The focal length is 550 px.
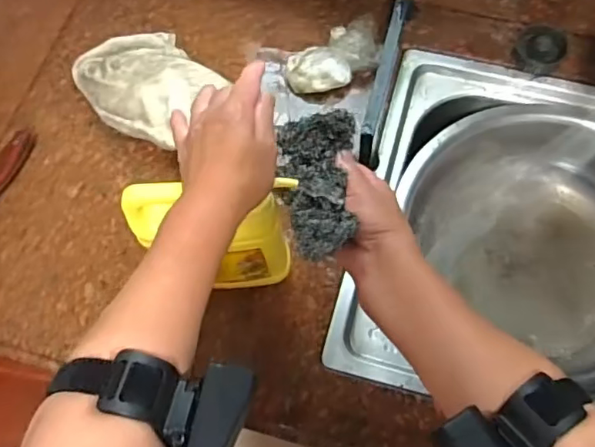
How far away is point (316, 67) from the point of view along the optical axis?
2.284 ft

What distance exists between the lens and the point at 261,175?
413 millimetres

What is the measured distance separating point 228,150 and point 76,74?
42.6cm

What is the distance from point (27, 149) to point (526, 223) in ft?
2.15

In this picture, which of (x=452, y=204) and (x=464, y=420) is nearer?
(x=464, y=420)

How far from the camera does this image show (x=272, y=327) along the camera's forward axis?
61.3 centimetres

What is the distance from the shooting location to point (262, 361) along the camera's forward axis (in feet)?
1.97

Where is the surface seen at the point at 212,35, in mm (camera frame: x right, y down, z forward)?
(-115, -256, 757)

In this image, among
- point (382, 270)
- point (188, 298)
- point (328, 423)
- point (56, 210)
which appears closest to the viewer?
point (188, 298)

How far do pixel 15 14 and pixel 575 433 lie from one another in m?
0.86

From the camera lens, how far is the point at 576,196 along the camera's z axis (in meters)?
0.72

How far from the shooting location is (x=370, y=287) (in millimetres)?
428

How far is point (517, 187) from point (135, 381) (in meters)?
0.60

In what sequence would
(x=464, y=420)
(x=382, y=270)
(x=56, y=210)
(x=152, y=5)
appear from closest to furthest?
(x=464, y=420) → (x=382, y=270) → (x=56, y=210) → (x=152, y=5)

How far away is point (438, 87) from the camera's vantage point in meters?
0.71

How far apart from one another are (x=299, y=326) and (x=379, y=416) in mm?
127

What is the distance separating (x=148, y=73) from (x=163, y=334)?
42.7 cm

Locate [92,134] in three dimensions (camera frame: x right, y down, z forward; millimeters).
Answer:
(-260, -113, 717)

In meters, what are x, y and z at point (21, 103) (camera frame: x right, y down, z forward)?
(-0.364, -0.158, 0.752)

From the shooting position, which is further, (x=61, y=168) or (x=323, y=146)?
(x=61, y=168)

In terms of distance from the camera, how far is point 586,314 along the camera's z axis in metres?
0.67

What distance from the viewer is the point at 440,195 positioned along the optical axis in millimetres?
742
